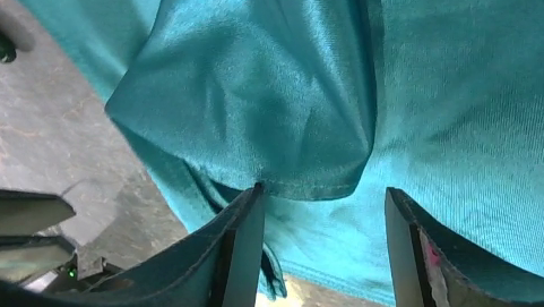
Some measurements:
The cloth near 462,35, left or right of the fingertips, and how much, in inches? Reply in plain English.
Centering the tool tip on the cloth near 462,35 calls for a sideways translation of 1.4 inches right.
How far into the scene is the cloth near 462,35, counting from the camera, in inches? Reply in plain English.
The estimated depth of the cloth near 462,35 from the camera is 4.6 inches.
